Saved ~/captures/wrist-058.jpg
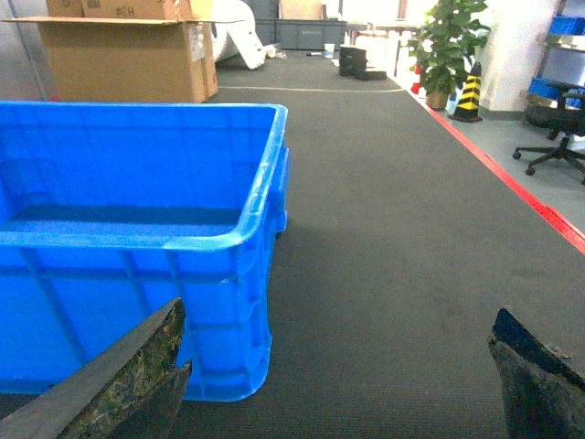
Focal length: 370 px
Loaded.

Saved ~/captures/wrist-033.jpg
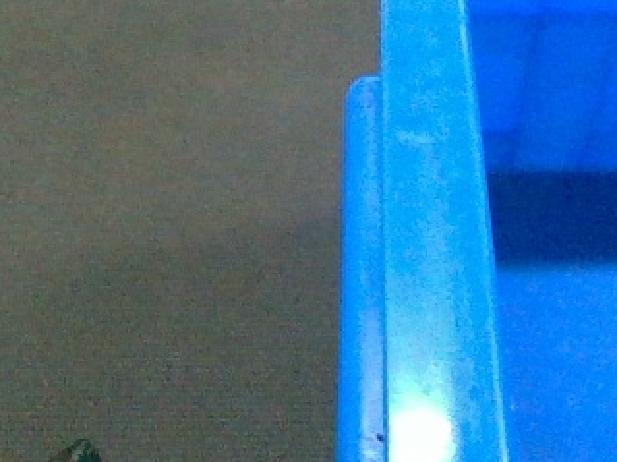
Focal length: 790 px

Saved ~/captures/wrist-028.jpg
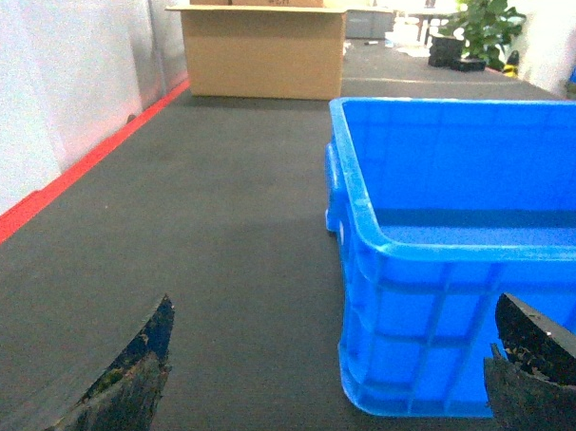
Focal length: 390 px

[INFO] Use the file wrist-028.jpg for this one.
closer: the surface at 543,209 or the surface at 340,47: The surface at 543,209
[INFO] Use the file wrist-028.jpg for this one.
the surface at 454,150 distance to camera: 19.9 inches
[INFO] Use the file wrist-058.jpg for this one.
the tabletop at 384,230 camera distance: 21.4 inches
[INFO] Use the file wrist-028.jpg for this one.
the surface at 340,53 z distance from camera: 43.2 inches
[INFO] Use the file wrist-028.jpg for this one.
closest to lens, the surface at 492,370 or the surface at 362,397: The surface at 492,370
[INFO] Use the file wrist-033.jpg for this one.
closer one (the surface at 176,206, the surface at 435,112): The surface at 435,112
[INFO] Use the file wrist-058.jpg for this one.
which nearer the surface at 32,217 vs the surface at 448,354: The surface at 448,354
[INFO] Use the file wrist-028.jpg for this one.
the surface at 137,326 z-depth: 3.5 inches
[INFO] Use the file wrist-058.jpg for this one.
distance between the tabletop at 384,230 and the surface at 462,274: 5.1 inches
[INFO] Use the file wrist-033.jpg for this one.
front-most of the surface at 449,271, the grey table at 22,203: The surface at 449,271
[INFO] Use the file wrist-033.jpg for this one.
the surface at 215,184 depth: 13.9 inches
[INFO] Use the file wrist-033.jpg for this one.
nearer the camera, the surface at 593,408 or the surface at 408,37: The surface at 408,37
